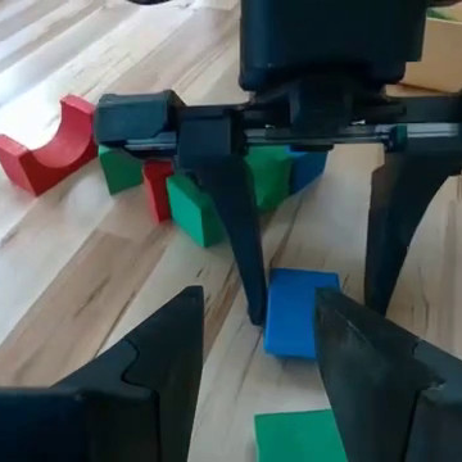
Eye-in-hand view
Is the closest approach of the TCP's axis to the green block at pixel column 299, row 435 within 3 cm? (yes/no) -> No.
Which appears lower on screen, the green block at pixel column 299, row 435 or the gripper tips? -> The green block at pixel column 299, row 435.
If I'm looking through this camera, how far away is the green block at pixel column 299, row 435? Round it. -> 13 cm.
